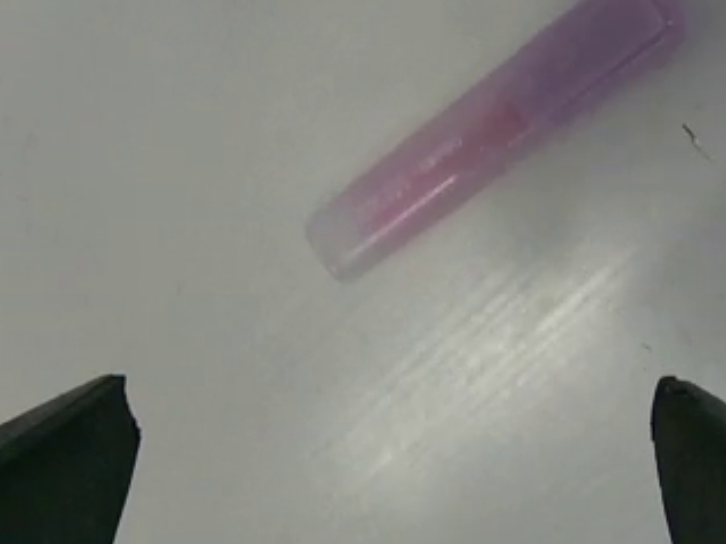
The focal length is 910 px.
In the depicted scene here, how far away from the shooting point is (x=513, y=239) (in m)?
0.248

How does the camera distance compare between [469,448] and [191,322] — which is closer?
[469,448]

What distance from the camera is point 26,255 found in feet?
1.053

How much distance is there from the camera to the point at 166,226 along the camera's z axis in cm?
29.5

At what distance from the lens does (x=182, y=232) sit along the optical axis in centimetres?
29.3

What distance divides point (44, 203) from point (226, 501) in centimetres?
11.8

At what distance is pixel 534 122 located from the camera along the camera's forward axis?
8.91 inches

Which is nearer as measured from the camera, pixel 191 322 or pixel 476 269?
pixel 476 269

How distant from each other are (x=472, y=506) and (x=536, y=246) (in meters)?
0.083

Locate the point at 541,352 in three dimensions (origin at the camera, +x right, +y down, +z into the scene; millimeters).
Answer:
(50, 23, 251)

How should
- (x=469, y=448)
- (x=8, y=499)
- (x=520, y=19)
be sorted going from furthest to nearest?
(x=469, y=448) → (x=520, y=19) → (x=8, y=499)

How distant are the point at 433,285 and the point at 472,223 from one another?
2.2 cm

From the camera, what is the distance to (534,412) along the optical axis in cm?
25.6

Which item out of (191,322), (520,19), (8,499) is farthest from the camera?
(191,322)

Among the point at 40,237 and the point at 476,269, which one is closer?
the point at 476,269

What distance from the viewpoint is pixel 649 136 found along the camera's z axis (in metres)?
0.228

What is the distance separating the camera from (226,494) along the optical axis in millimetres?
306

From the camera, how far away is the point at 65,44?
0.974 ft

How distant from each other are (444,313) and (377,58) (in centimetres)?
7.5

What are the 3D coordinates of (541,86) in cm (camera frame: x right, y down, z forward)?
(4.5, -4.6, 22.3)

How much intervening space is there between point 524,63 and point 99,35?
0.141m

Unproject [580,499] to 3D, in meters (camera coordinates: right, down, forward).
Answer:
(0.063, 0.066, 0.255)

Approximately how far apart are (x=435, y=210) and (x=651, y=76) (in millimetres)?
68
